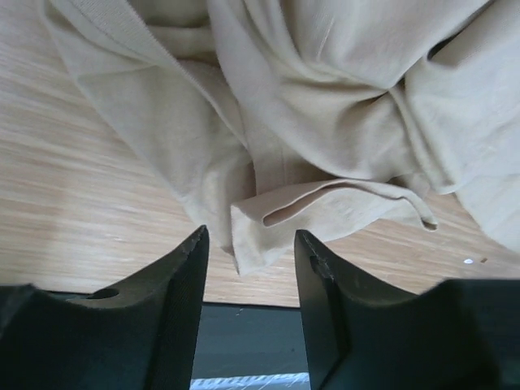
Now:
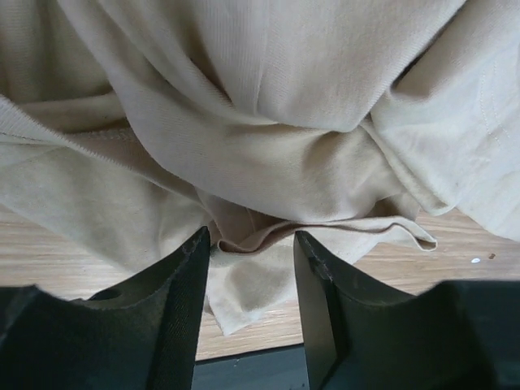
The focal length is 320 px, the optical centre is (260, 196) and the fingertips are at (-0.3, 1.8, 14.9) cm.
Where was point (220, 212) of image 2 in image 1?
[260, 155]
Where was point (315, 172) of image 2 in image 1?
[346, 132]
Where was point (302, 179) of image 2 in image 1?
[334, 136]
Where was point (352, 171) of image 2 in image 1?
[376, 139]
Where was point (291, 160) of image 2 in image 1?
[327, 119]
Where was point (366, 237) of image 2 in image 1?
[379, 201]
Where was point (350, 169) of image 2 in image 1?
[375, 137]
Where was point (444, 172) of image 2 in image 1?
[456, 150]
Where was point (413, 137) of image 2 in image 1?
[435, 111]
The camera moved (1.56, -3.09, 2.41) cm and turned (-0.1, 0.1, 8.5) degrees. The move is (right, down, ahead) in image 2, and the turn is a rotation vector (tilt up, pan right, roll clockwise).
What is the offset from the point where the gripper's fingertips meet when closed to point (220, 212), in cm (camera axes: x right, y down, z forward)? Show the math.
Match in image 1: (260, 155)
Lens distortion: small
Without the rotation = (260, 155) rotated by (0.1, -0.1, -8.5) degrees = (253, 155)
Disparity in y = 155 − 212 = -57 px
Pixels from centre = 155 − 196 = -41 px
Depth = (focal length × move down − pixels from centre × move ahead) / disparity = (320 × (-3.09) − (-41) × 2.41) / (-57) = (-988.8 − (-98.81)) / (-57) = -889.99 / (-57) = 15.6 cm
Right of the camera = (x − centre x) × depth / focal length = (220 − 260) × 15.6 / 320 = -1.9 cm
Down from the camera = (y − centre y) × depth / focal length = (212 − 196) × 15.6 / 320 = 0.8 cm
From the fingertips = (right, down, depth) − fingertips = (-1.9, 0.8, 15.6) − (-0.3, 1.8, 14.9) = (-1.6, -1.0, 0.7) cm
Would the fingertips close on that exact spot? maybe
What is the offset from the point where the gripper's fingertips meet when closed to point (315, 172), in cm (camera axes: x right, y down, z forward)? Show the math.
Match in image 1: (346, 132)
Lens distortion: small
Without the rotation = (346, 132) rotated by (0.1, -0.1, -8.5) degrees = (335, 119)
Disparity in y = 119 − 172 = -53 px
Pixels from centre = 119 − 196 = -77 px
Depth = (focal length × move down − pixels from centre × move ahead) / disparity = (320 × (-3.09) − (-77) × 2.41) / (-53) = (-988.8 − (-185.57)) / (-53) = -803.23 / (-53) = 15.2 cm
Right of the camera = (x − centre x) × depth / focal length = (315 − 260) × 15.2 / 320 = 2.6 cm
Down from the camera = (y − centre y) × depth / focal length = (172 − 196) × 15.2 / 320 = -1.1 cm
From the fingertips = (right, down, depth) − fingertips = (2.6, -1.1, 15.2) − (-0.3, 1.8, 14.9) = (2.9, -2.9, 0.3) cm
Would the fingertips close on that exact spot? no
